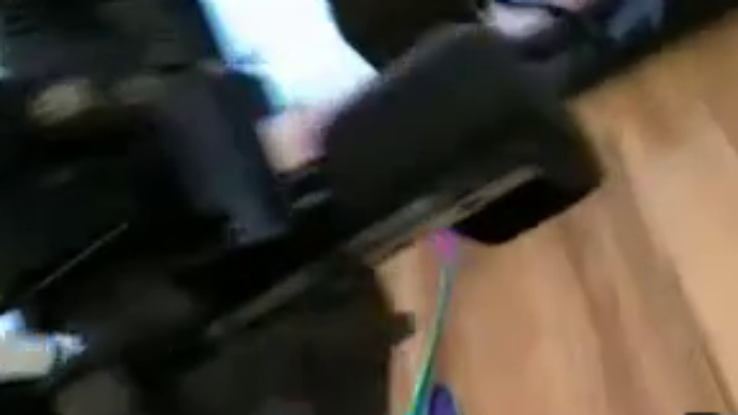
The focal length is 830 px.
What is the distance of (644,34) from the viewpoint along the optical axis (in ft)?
1.826

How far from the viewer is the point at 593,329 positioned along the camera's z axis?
0.452 m

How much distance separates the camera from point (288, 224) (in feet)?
0.614

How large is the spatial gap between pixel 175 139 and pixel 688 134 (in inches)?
16.06

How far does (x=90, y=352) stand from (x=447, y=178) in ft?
0.277

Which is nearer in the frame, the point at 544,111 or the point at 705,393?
the point at 544,111

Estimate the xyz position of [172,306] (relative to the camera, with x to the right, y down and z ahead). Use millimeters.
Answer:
(-40, 21, 174)

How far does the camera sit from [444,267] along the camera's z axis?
0.559 meters

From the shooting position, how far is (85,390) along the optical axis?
189mm

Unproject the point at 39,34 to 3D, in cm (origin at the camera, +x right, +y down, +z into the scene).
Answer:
(-7.0, -3.6, 18.6)

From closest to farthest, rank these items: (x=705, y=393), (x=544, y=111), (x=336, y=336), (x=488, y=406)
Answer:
1. (x=544, y=111)
2. (x=336, y=336)
3. (x=705, y=393)
4. (x=488, y=406)

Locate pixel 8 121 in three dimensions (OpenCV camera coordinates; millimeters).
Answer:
(-59, -14, 144)

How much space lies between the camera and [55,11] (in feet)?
0.616

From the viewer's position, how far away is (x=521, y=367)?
0.464m

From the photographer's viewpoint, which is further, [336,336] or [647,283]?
[647,283]

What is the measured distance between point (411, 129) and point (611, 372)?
0.314 m

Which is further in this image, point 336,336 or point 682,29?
point 682,29

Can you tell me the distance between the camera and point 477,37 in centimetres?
16.0

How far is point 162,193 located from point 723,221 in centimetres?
37.1

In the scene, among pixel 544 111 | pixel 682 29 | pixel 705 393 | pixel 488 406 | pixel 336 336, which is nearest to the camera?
pixel 544 111

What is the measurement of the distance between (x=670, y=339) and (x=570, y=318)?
6.4 centimetres

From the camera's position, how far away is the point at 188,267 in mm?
177
